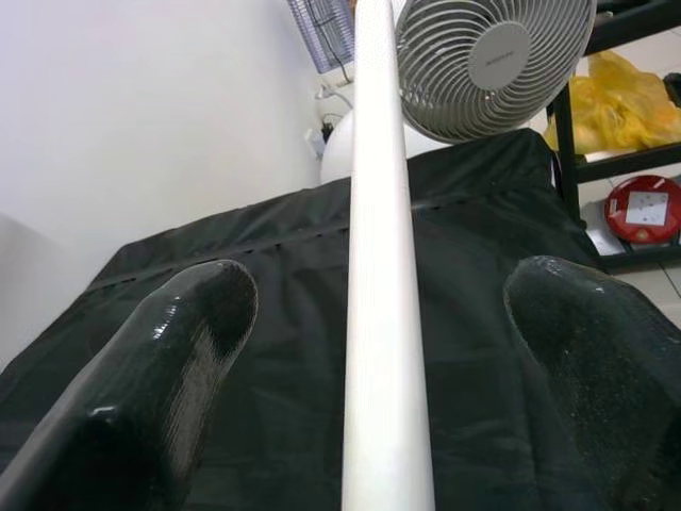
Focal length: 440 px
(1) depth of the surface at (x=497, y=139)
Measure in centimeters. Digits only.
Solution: 50.5
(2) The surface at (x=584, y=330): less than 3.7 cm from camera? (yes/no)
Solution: No.
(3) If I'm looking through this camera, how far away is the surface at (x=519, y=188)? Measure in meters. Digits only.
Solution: 0.417
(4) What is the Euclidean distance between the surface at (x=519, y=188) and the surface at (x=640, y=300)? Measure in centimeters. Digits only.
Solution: 37.4
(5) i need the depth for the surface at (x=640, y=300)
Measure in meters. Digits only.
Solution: 0.070
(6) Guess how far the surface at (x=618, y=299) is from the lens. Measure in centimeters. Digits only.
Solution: 7.1
